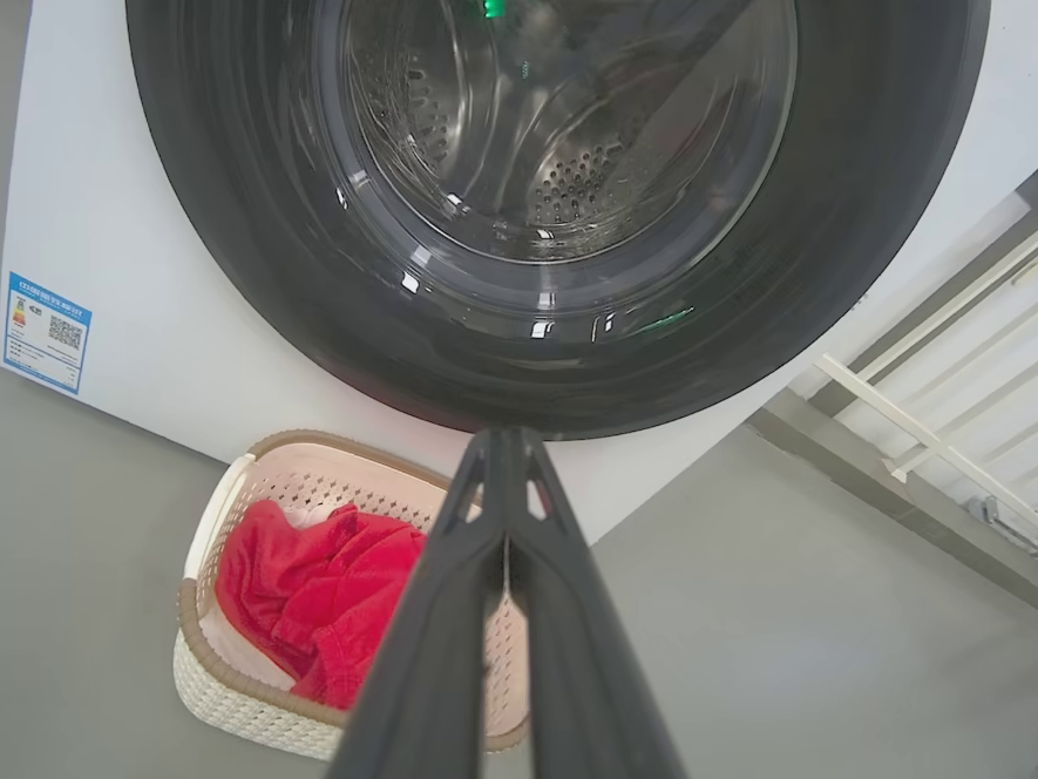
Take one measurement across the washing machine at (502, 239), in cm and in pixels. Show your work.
Actual size ≈ 72.2 cm
Edge pixels: (6, 239), (955, 239)
Size in pixels = 955 - 6 = 949 px
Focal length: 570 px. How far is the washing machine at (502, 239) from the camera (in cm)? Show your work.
Distance = focal length * actual size / size in pixels = 570 * 72.2 / 949 = 43.4 cm
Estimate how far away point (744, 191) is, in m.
0.387
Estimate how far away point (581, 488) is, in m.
0.579
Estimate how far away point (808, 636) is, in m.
1.043
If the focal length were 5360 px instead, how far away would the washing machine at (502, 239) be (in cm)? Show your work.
Distance = focal length * actual size / size in pixels = 5360 * 72.2 / 949 = 407.8 cm
